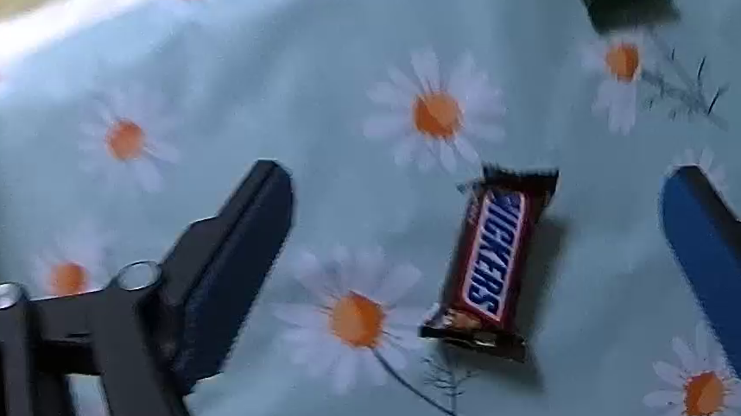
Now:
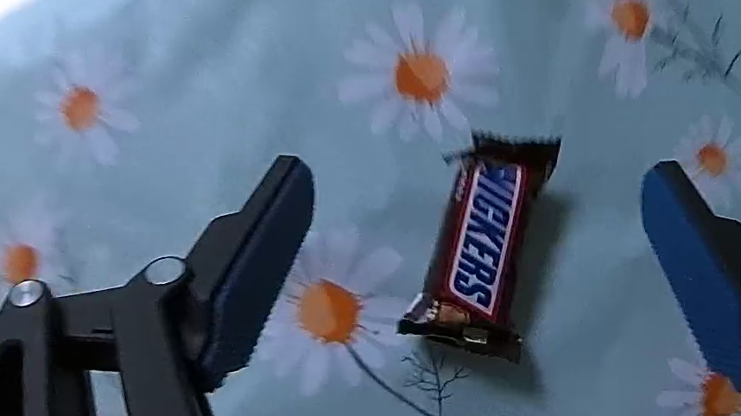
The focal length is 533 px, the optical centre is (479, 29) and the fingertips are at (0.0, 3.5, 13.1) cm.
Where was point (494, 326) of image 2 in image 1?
[502, 331]
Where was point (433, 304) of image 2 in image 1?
[449, 312]
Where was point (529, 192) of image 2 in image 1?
[532, 216]
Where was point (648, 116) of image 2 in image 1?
[637, 149]
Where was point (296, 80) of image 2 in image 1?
[324, 117]
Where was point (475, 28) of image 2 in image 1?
[484, 71]
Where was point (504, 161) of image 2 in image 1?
[510, 190]
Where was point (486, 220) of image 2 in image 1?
[494, 240]
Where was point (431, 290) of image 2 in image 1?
[447, 300]
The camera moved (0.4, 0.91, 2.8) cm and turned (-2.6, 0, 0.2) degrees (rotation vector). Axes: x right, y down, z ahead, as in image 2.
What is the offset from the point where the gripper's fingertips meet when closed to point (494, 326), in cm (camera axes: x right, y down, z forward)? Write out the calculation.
In image 1: (502, 331)
Lens distortion: too large to triangulate
Estimated depth ≈ 15.3 cm
Right of the camera ≈ 0.5 cm
Down from the camera ≈ 9.6 cm
Offset = (right, down, depth) - fingertips = (0.5, 9.6, 15.3) - (0.0, 3.5, 13.1) = (0.5, 6.1, 2.2) cm
Between the fingers? no
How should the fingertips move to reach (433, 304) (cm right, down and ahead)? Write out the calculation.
In image 1: (449, 312)
Lens distortion: too large to triangulate
Estimated depth ≈ 15.5 cm
Right of the camera ≈ -1.5 cm
Down from the camera ≈ 8.9 cm
Offset = (right, down, depth) - fingertips = (-1.5, 8.9, 15.5) - (0.0, 3.5, 13.1) = (-1.5, 5.4, 2.4) cm
Between the fingers? no
